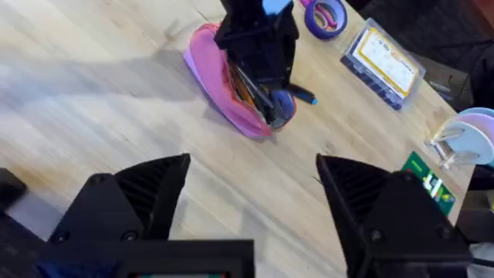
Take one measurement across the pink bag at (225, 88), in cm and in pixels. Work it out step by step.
Physical span ≈ 21.0 cm
Endpoints: (195, 32), (251, 136)
Span in pixels = sqrt((251 - 195)^2 + (136 - 32)^2) = 118 px
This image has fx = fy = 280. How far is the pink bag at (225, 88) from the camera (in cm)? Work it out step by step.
Distance from the camera = focal length * physical span / span in pixels = 280 * 21.0 / 118 = 49.8 cm
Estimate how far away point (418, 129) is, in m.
0.691
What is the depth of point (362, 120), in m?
0.636
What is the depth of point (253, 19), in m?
0.280
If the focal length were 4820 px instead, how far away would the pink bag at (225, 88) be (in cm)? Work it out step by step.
Distance from the camera = focal length * physical span / span in pixels = 4820 * 21.0 / 118 = 857.8 cm
